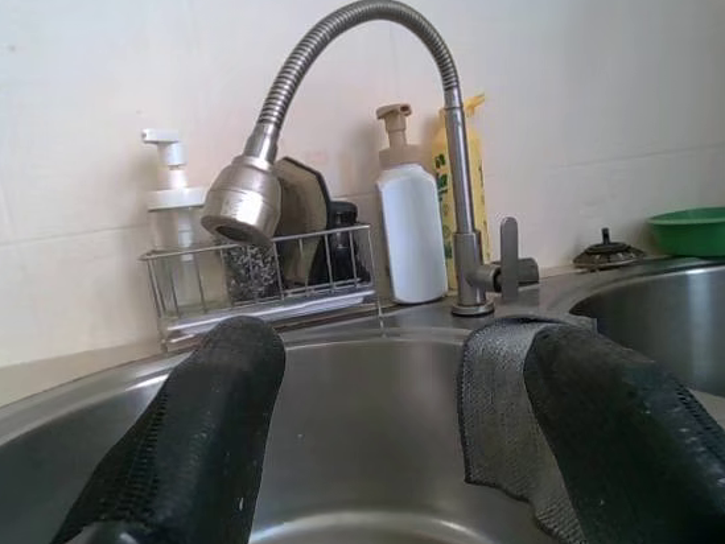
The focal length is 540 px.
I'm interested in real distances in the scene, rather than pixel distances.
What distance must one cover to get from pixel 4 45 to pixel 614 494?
574 millimetres

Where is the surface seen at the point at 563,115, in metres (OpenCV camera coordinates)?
(0.232, -0.181, 0.623)

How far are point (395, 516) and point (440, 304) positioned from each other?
193 mm

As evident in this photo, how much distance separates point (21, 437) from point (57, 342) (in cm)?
18.3

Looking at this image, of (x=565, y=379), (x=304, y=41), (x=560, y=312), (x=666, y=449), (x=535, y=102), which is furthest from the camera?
(x=535, y=102)

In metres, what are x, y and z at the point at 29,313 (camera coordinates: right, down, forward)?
(-0.305, 0.038, 0.495)

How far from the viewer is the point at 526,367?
0.337 feet

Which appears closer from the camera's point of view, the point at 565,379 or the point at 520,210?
the point at 565,379

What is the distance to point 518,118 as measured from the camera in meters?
0.603

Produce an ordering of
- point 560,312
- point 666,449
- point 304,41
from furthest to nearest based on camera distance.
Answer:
point 560,312, point 304,41, point 666,449

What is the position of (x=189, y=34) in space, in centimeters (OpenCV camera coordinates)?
(-16.1, -22.1, 50.8)

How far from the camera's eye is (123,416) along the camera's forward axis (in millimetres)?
394

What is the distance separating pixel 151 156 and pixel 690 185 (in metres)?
0.662

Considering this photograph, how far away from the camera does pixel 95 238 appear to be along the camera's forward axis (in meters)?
0.504

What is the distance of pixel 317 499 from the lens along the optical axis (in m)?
0.452

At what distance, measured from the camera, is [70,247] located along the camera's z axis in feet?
1.639

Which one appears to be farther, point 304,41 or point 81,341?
point 81,341

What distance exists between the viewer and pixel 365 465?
0.451 m

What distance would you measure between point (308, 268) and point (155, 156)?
0.590 ft

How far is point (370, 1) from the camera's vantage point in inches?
15.08

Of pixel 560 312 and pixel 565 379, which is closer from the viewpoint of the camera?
pixel 565 379

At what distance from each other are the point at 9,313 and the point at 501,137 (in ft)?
1.709

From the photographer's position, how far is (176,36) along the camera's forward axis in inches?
19.91
